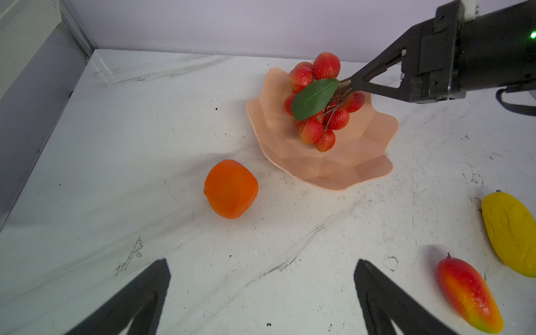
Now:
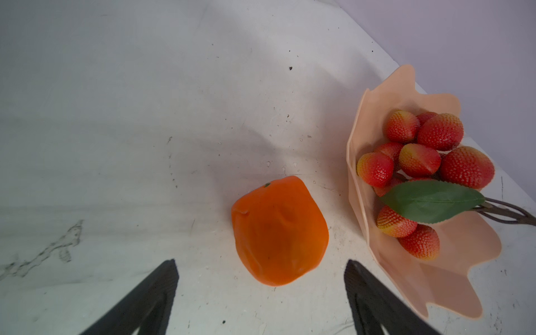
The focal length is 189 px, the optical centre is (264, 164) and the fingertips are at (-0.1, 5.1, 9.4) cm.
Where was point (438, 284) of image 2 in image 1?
[365, 169]
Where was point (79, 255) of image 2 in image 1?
[144, 252]
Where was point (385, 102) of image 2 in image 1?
[280, 92]
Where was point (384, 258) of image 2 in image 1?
[322, 177]
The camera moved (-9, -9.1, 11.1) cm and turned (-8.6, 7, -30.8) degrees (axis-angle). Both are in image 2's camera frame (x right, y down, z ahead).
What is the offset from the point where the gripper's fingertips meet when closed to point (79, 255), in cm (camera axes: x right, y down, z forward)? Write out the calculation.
In image 1: (144, 252)
Lens distortion: small
Without the rotation = (144, 252) rotated by (8.6, -7, 30.8) degrees = (90, 145)
Shift in y = 145 - 255 = -110 px
Pixels from centre = 145 - 164 = -19 px
Depth = (focal length * move down - pixels from centre * move ahead) / shift = (189 * (-9.1) - (-19) * 11.1) / (-110) = (-1719.9 - (-210.9)) / (-110) = -1509 / (-110) = 13.7 cm
Right of the camera ≈ -13.4 cm
Down from the camera ≈ 6.2 cm
From the fingertips = (right, down, depth) - fingertips = (-13.4, 6.2, 13.7) - (-0.1, 5.1, 9.4) = (-13.3, 1.1, 4.3) cm
Between the fingers? no
